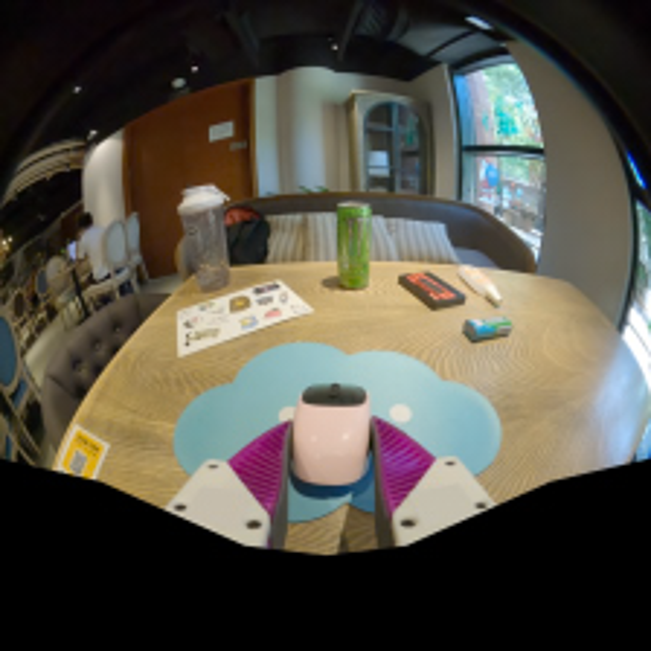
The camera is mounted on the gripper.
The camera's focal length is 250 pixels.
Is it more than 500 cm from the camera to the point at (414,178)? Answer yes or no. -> No
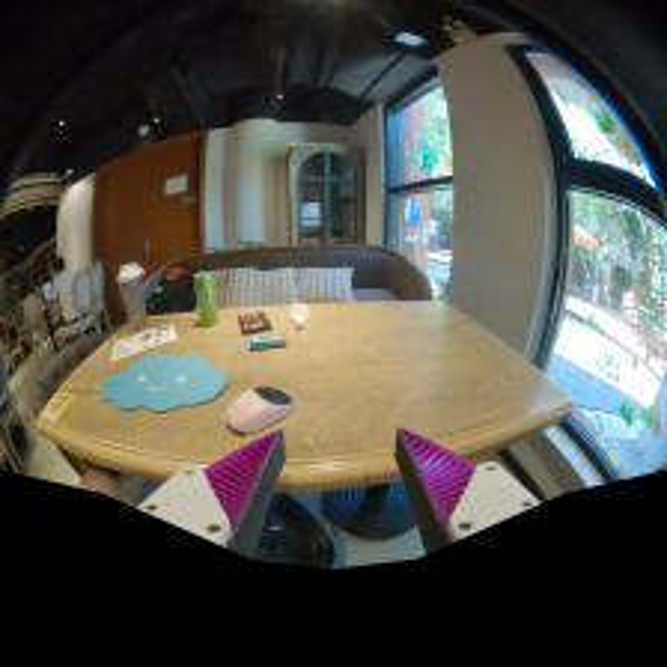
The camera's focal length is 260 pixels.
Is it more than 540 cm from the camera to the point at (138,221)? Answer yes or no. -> No
